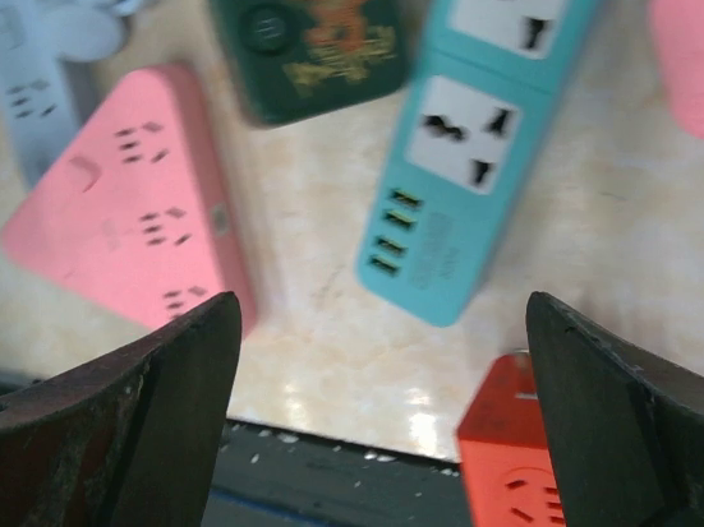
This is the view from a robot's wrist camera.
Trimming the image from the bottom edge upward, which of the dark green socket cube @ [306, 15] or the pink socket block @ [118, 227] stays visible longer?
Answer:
the dark green socket cube
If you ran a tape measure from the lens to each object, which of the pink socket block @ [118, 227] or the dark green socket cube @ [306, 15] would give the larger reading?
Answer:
the pink socket block
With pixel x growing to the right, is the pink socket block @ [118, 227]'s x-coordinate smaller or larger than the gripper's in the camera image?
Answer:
smaller
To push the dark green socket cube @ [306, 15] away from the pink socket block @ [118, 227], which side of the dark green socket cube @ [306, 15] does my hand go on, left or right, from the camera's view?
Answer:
left
